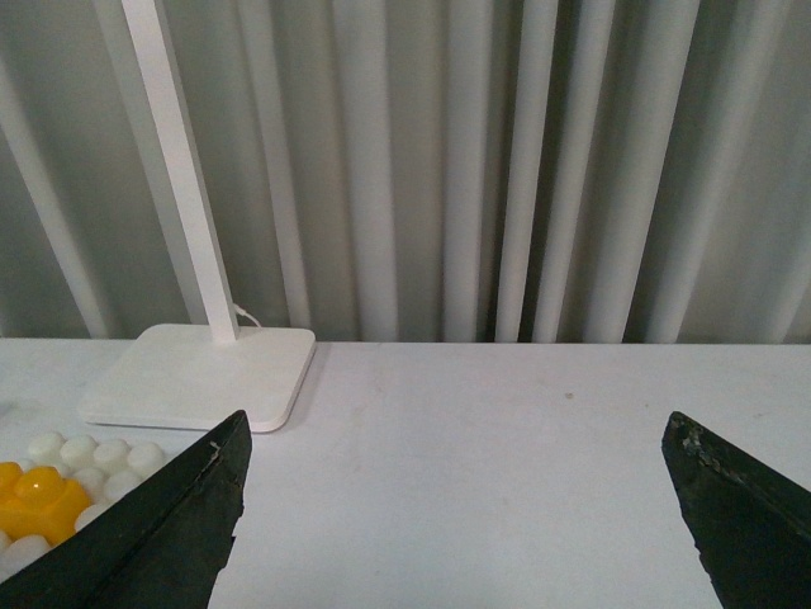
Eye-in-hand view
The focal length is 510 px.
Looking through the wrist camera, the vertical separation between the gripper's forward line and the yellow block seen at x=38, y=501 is 21.7 cm down.
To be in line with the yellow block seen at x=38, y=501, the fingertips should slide 26.2 cm to the left.
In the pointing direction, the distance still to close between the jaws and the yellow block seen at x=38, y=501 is 15.6 cm.
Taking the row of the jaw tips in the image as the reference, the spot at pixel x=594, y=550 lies below it.
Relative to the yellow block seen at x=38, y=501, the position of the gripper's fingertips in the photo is higher.
